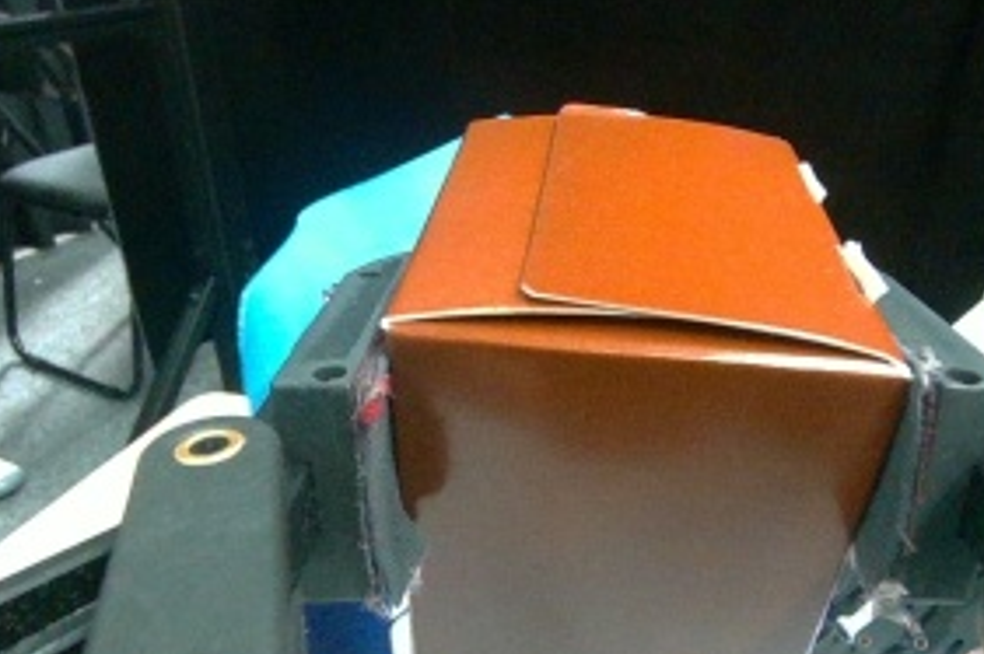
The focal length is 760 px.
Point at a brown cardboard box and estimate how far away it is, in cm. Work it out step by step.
Location: (649, 368)
Endpoints: (397, 407), (901, 407)
Apparent span = 901 − 397 = 504 px
Physical span ≈ 5.2 cm
Distance from the camera = focal length × physical span ÷ apparent span = 760 × 5.2 ÷ 504 = 7.8 cm
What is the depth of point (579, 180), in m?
0.110
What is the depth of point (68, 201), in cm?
142.8
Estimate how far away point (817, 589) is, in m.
0.090
